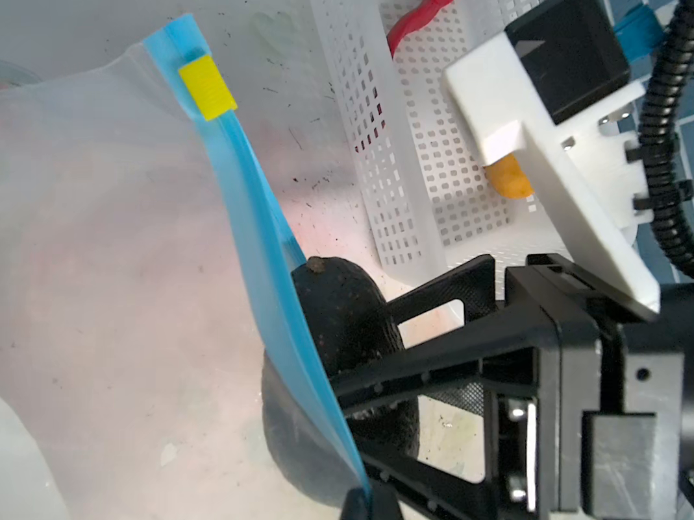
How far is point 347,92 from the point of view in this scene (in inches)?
13.22

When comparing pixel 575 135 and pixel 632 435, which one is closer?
pixel 632 435

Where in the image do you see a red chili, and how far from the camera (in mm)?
[428, 6], 384 mm

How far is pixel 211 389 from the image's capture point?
0.942 ft

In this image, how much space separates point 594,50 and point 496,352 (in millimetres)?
85

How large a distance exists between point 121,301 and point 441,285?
0.633 feet

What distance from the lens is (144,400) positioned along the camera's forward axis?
0.27m

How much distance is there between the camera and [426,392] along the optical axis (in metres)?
0.13

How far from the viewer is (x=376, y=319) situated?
0.15m

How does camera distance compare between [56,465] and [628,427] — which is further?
[56,465]

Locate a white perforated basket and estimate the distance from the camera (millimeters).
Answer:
[369, 30], 263 millimeters

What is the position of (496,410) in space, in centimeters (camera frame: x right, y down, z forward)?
(4.2, 3.9, 12.0)

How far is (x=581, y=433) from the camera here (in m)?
0.11

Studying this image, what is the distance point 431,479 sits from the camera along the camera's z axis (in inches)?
4.95

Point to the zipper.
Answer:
(263, 239)

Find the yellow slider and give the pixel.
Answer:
(206, 89)

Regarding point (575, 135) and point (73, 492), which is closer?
point (575, 135)

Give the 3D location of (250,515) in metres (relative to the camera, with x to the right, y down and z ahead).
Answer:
(-0.062, 0.156, 0.291)

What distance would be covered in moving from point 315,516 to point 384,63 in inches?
11.37

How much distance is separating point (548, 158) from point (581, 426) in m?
0.07

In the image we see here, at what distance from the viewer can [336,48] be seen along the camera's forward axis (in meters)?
0.33
